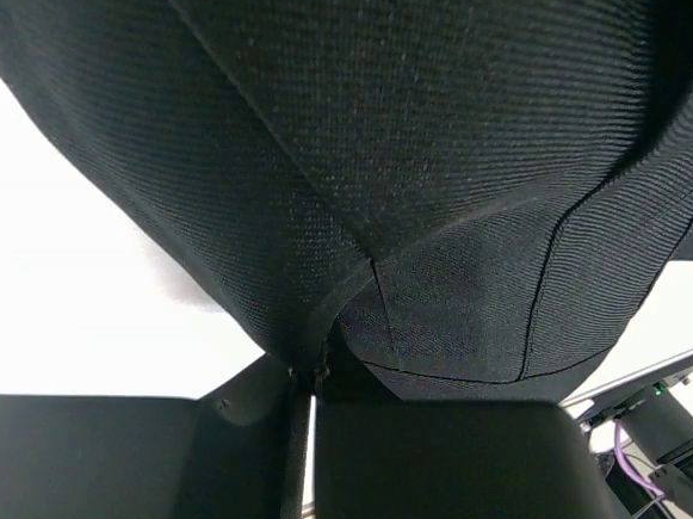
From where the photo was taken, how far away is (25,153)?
8.5 cm

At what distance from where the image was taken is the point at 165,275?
121 millimetres

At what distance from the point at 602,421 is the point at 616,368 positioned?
0.134 meters

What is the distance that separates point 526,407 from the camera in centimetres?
3.4

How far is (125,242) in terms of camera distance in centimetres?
10.9

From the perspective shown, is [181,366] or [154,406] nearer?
[154,406]

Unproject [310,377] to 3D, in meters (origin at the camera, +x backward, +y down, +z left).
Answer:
(-0.089, 0.022, 0.007)

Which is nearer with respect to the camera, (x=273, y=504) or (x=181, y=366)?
(x=273, y=504)

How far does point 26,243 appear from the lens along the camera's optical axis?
0.098m

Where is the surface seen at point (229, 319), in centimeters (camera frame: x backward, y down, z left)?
(-14.5, 1.9, 3.6)

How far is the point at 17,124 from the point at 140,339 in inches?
2.79

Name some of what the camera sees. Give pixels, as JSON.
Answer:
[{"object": "garment", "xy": [407, 185]}]

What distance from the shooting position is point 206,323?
14.1cm

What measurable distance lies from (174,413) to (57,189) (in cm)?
8.0

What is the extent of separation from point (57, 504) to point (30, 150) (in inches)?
3.09

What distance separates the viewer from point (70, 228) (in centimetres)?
10.0

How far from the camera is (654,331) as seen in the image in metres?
0.380

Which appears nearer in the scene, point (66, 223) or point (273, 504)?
point (273, 504)
